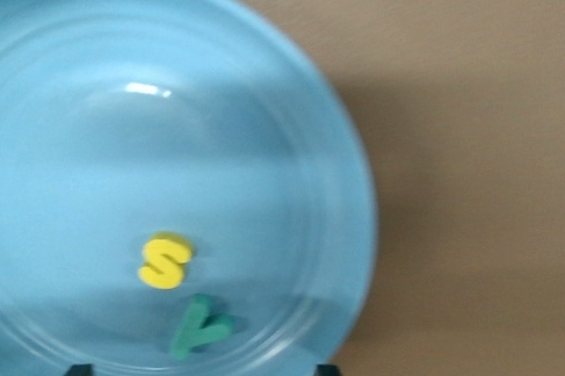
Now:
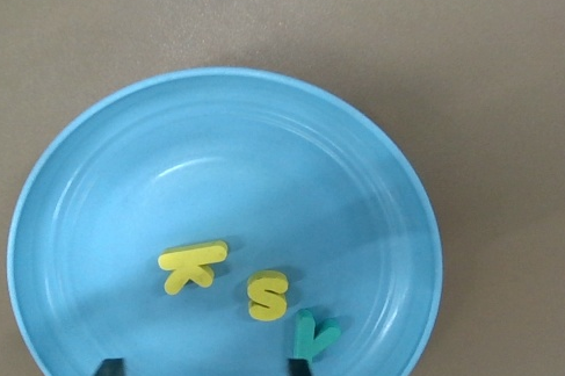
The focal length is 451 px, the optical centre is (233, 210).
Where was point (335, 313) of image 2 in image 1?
[233, 312]
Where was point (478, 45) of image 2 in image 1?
[495, 93]
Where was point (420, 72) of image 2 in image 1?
[424, 95]
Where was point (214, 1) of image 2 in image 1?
out of view
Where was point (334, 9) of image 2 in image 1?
out of view
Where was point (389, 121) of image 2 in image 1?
[370, 134]
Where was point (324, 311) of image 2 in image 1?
[222, 305]
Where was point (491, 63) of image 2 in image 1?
[499, 117]
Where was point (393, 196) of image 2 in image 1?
[339, 215]
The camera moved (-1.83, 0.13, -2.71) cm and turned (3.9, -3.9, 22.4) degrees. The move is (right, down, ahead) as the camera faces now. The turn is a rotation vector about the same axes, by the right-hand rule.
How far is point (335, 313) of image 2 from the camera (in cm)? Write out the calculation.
Match in image 1: (233, 312)
Lens distortion: small
Corrected for the turn = (233, 312) rotated by (-3.9, 3.9, -22.4) degrees = (309, 331)
Disparity in x = 309 − 335 = -26 px
Pixels from centre = 309 − 233 = 76 px
Depth = (focal length × move right − pixels from centre × move ahead) ÷ disparity = (451 × (-1.83) − 76 × (-2.71)) ÷ (-26) = (-825.33 − (-205.96)) ÷ (-26) = -619.37 ÷ (-26) = 23.8 cm
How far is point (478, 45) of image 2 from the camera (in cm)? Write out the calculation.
Match in image 1: (495, 93)
Lens distortion: small
Corrected for the turn = (495, 93) rotated by (-3.9, 3.9, -22.4) degrees = (470, 23)
Disparity in y = 23 − 45 = -22 px
Pixels from centre = 23 − 210 = -187 px
Depth = (focal length × move down − pixels from centre × move ahead) ÷ disparity = (451 × 0.13 − (-187) × (-2.71)) ÷ (-22) = (58.63 − 506.77) ÷ (-22) = -448.14 ÷ (-22) = 20.4 cm
